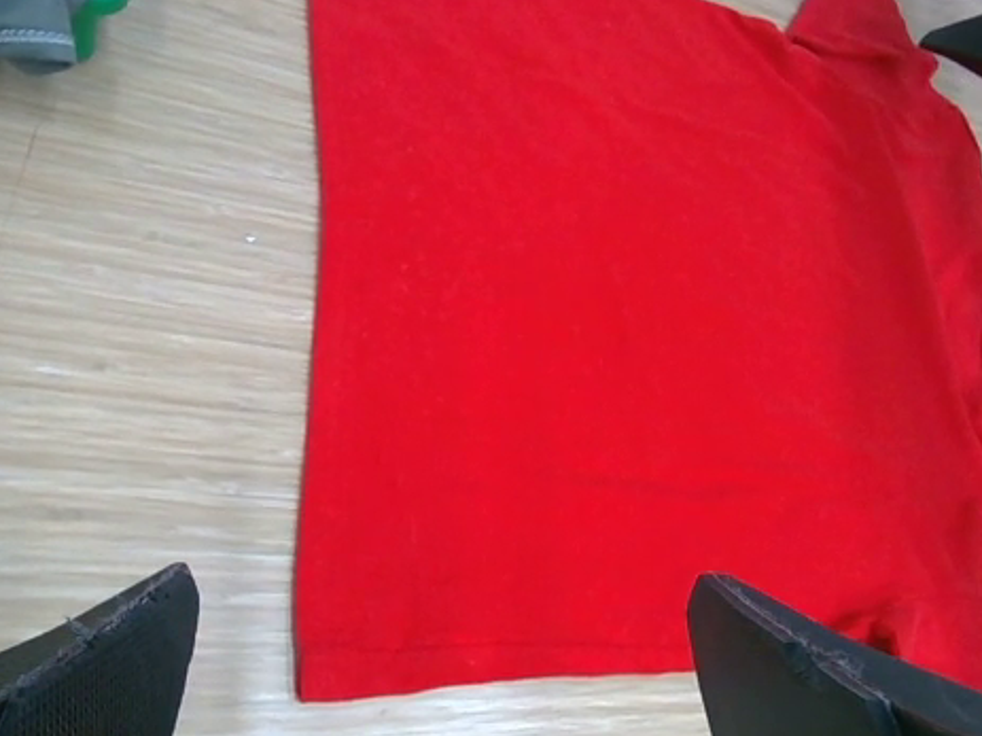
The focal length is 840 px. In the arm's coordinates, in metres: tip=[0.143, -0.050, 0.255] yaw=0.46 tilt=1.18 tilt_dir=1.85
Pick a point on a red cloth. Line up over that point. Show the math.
Red cloth: pixel (667, 321)
Where the gripper would land: (228, 667)
Offset right in the image ≈ 0.250 m
Offset up in the image ≈ 0.214 m
Image right, in the arm's axes = (cos(yaw), sin(yaw)) = (cos(0.46), sin(0.46)) = (0.896, 0.444)
Image up, in the arm's axes = (-sin(yaw), cos(yaw)) = (-0.444, 0.896)
Move = offset right × image right + offset up × image up = 0.250 × (0.896, 0.444) + 0.214 × (-0.444, 0.896) = (0.129, 0.303) m
Goal = tip + move = (0.143, -0.050) + (0.129, 0.303) = (0.272, 0.253) m
Length of the move = √(0.129² + 0.303²) = 0.329 m
Lined up before moving (within 0.02 m)? 0.329 ≥ 0.02, so no
